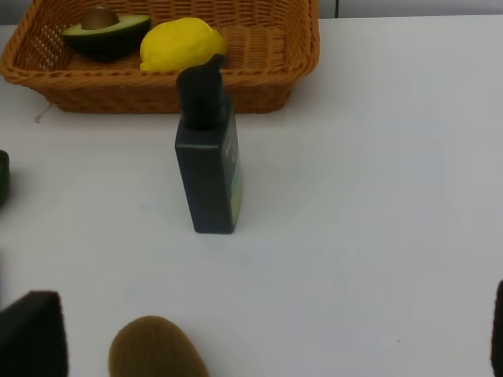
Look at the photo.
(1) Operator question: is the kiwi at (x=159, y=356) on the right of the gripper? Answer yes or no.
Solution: no
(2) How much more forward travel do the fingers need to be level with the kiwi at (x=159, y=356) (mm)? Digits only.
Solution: 186
